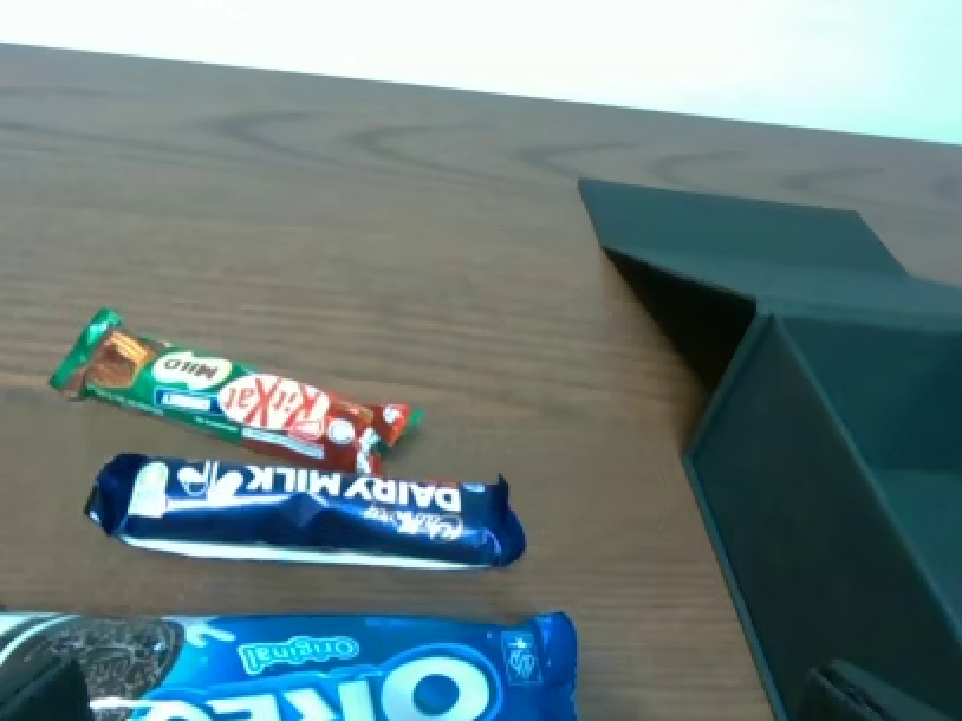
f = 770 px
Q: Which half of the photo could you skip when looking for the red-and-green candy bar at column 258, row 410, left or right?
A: right
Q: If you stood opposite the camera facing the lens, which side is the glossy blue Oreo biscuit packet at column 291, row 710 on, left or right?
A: right
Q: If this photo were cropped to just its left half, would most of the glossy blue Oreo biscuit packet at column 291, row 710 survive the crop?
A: yes
